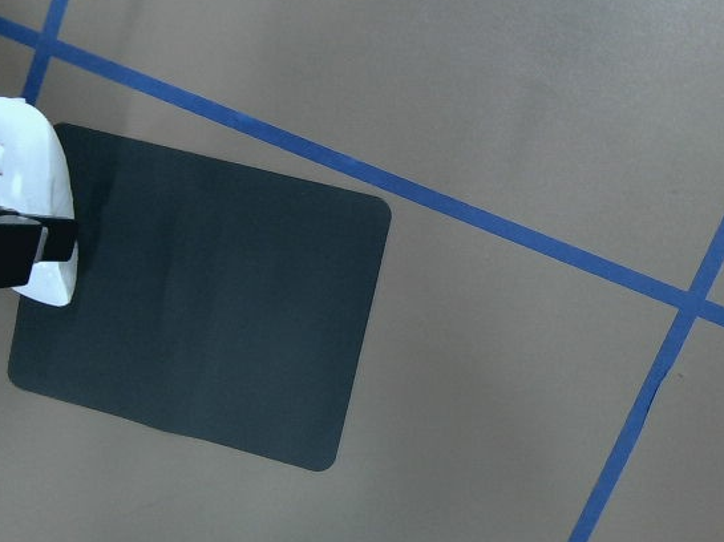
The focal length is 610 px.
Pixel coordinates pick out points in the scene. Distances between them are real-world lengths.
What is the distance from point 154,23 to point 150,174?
0.086m

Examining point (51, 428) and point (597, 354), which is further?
point (51, 428)

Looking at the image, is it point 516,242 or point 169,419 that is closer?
point 516,242

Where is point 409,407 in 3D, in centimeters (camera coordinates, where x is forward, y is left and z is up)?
(35.4, -2.8, -7.8)

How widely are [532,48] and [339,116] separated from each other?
110mm

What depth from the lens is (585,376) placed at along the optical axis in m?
0.338

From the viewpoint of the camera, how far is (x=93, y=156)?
0.363m

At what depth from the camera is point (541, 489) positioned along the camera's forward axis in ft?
1.143

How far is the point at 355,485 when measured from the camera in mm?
364

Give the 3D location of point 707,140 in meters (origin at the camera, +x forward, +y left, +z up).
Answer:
(0.314, -0.182, 0.069)

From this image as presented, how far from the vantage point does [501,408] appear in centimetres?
34.6

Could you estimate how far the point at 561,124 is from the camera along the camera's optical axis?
0.324 metres

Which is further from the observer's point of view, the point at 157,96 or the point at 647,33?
the point at 157,96

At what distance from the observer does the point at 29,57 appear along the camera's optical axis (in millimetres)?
362

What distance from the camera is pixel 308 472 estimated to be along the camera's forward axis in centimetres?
36.7

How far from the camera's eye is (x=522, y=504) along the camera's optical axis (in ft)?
1.152

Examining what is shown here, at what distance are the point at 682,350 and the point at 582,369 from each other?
54 millimetres

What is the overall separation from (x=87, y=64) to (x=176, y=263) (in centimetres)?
12.6

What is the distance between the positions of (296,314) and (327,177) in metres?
0.081

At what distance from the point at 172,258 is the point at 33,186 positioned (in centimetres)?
8.4

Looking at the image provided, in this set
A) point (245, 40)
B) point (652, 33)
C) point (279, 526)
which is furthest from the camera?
point (279, 526)

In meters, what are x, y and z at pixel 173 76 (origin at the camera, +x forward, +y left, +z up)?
(0.351, 0.107, 0.111)

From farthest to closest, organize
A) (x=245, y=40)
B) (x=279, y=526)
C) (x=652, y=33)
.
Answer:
(x=279, y=526) > (x=245, y=40) > (x=652, y=33)
